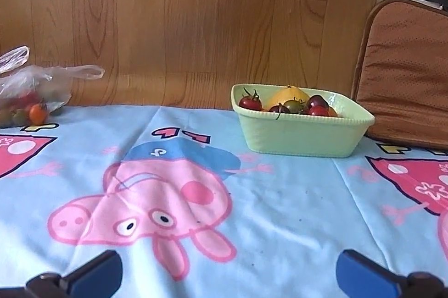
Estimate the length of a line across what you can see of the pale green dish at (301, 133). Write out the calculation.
Real span ≈ 15.2 cm
Edge pixels: (238, 117), (369, 126)
Apparent span = √((369 - 238)² + (126 - 117)²) = 131 px
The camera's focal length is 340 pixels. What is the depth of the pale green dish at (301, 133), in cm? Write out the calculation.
Depth = focal length · real span / apparent span = 340 · 15.2 / 131 = 39.5 cm
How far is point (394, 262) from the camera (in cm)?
23.7
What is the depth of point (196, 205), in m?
0.292
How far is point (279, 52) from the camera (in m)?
0.554
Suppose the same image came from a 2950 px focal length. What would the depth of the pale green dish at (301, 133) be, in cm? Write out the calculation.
Depth = focal length · real span / apparent span = 2950 · 15.2 / 131 = 342.3 cm
